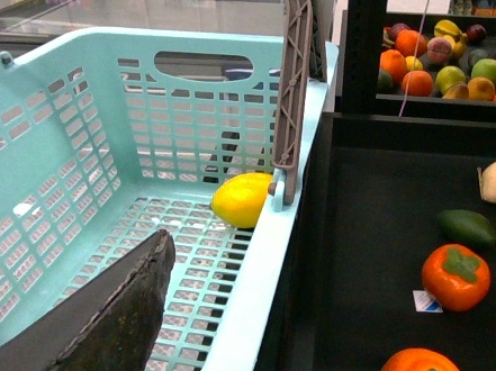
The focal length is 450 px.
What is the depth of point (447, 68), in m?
1.172
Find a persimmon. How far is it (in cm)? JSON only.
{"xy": [456, 276], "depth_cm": 57.2}
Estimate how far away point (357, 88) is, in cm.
90.5
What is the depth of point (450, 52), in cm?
135.0
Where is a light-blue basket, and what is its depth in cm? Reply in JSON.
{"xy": [87, 161], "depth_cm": 46.2}
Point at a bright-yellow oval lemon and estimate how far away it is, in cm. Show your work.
Pixel: (242, 199)
Edges: (229, 224), (250, 172)
Span in the image = √((250 - 229)² + (224 - 172)²) = 56 px
Real span ≈ 5.8 cm
Distance from the camera = focal length × real span / span in the image = 450 × 5.8 / 56 = 46.6 cm
